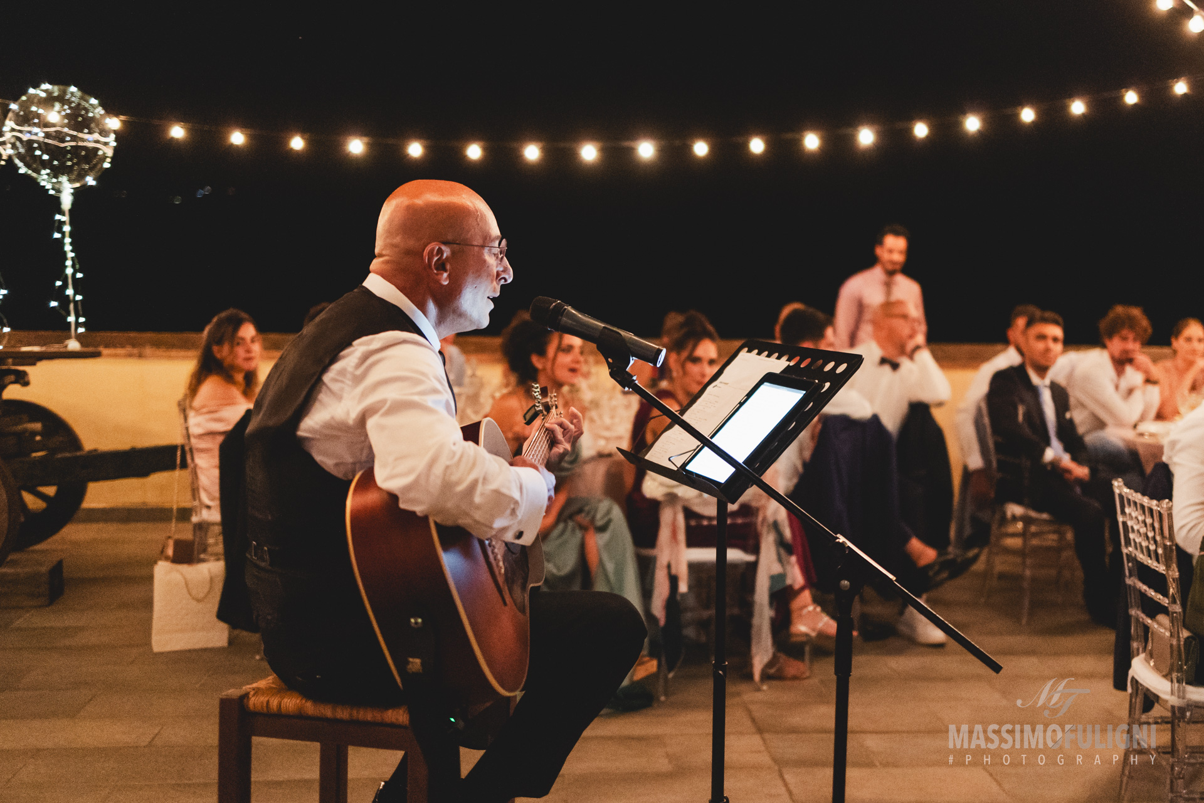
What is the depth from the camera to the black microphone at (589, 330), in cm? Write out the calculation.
Opposite edges: (531, 305), (661, 364)
Physical size parallel to the image plane ≈ 25.6 cm
Apparent size = sqrt((661 - 531)^2 + (364 - 305)^2) = 143 px
Focal length ≈ 910 px
Depth = focal length * physical size / apparent size = 910 * 25.6 / 143 = 162.9 cm
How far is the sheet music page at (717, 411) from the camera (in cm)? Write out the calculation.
Opposite edges: (650, 460), (765, 353)
Physical size parallel to the image plane ≈ 32.8 cm
Apparent size = sqrt((765 - 650)^2 + (460 - 353)^2) = 157 px
Depth = focal length * physical size / apparent size = 910 * 32.8 / 157 = 190.1 cm
